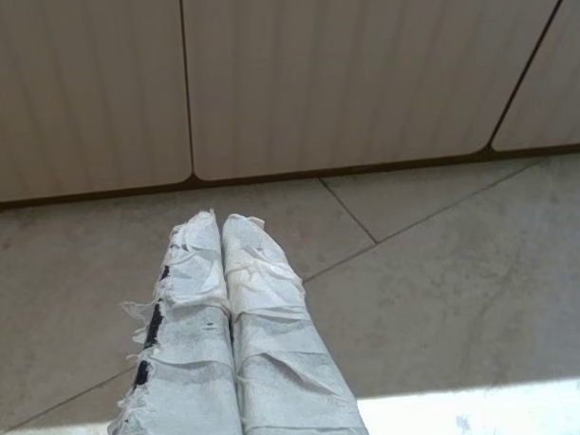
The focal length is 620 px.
Which is farther out, pixel (502, 233) or pixel (501, 16)? Tell me briefly.
Pixel (502, 233).
Which is farther out, pixel (269, 200) or pixel (484, 55)? Tell me briefly.
Pixel (269, 200).
Tell me if pixel (506, 273) is beyond 2 metres from the camera.
no
Pixel (344, 235) closer than 2 metres to the lens?
yes
camera to pixel (420, 261) distance pls
Tell me briefly.
0.903 metres.
What's the 3D distance pixel (269, 200) to pixel (484, 55)? Answer in a sentence.
It's about 0.334 metres.
